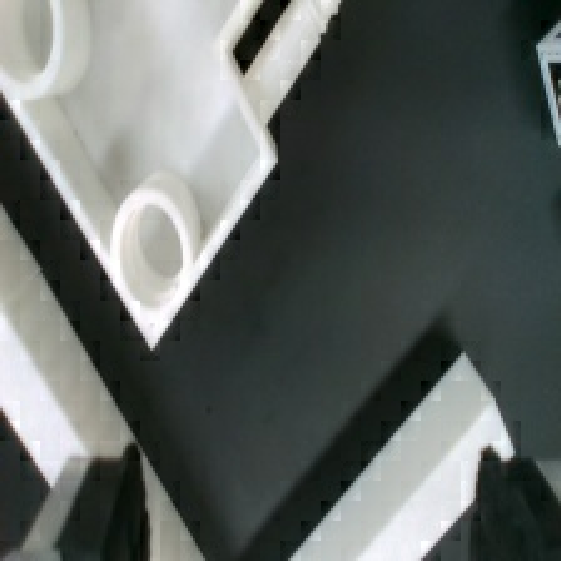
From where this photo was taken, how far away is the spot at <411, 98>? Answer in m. 0.184
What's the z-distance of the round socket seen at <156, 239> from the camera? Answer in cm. 19.0
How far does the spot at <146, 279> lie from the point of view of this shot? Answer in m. 0.182
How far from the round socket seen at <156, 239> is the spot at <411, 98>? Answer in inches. 5.0
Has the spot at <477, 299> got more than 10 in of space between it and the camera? no
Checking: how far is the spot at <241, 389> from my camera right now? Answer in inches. 8.1
